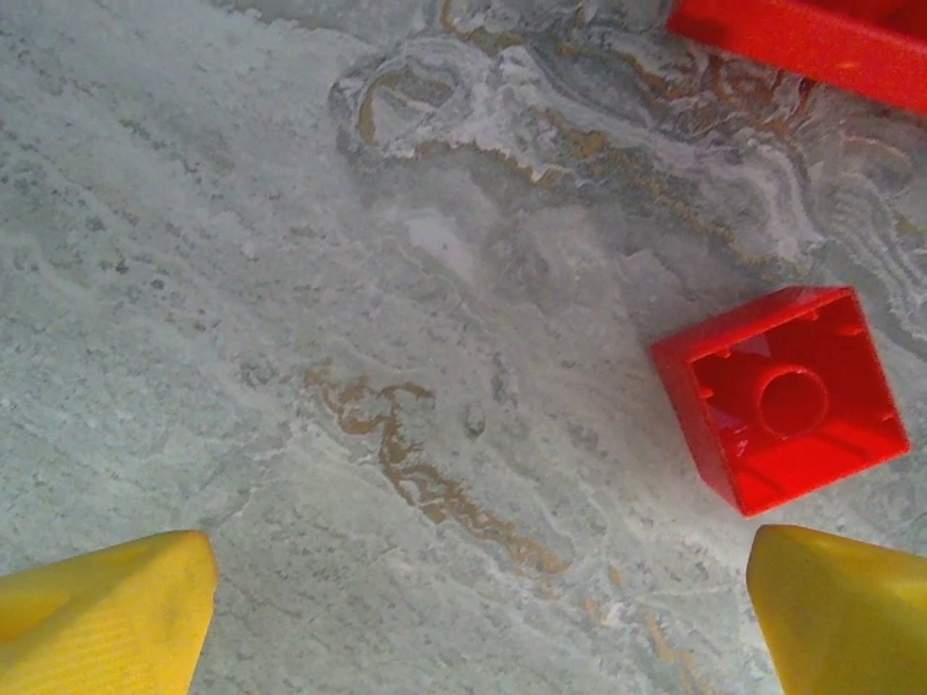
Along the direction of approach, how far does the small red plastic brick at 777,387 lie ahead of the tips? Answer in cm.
2 centimeters
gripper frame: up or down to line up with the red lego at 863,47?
up
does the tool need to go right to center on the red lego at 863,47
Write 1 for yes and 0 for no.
1
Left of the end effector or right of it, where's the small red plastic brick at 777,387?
right
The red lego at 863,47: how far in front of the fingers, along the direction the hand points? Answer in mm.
40 millimeters
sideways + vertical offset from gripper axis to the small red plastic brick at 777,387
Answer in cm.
right by 5 centimeters, up by 2 centimeters
